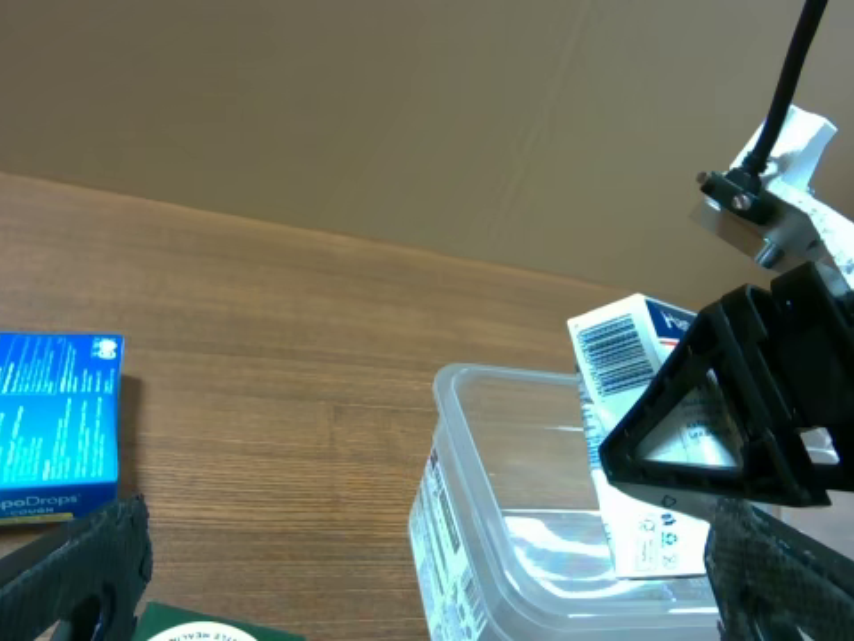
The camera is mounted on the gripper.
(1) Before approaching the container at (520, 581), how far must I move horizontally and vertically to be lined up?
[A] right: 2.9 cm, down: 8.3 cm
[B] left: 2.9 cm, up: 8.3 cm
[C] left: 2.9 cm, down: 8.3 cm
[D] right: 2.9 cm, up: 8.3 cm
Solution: A
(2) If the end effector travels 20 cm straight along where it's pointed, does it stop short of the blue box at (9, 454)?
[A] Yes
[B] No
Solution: B
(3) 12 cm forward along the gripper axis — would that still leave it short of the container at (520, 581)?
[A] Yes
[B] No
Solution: B
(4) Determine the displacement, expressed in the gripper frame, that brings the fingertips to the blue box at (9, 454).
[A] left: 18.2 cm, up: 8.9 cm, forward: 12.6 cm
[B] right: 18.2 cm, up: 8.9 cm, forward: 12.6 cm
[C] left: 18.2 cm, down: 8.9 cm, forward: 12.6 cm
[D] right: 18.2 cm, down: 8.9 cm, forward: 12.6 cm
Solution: C
